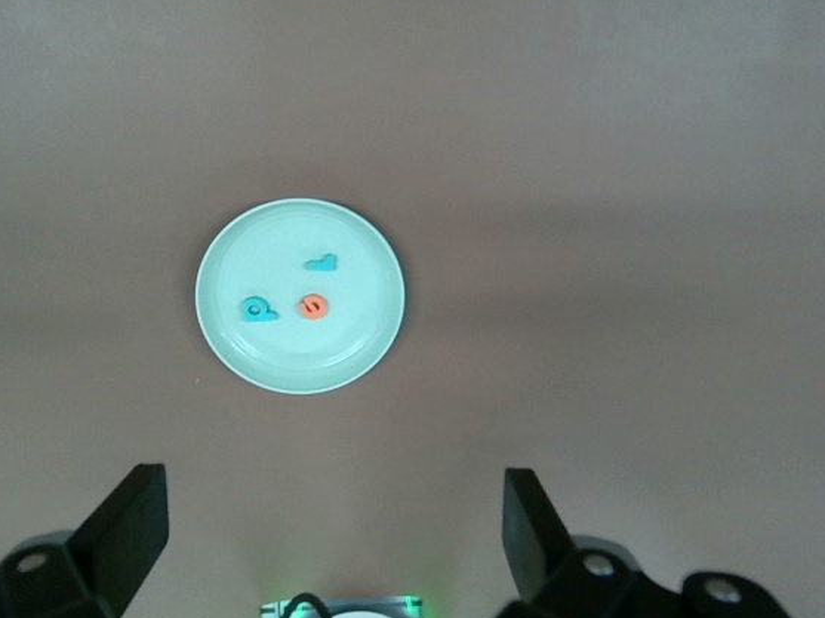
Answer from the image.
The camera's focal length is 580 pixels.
From the fingertips, the distance to the blue plate at 301,283 comes to 40.8 cm.
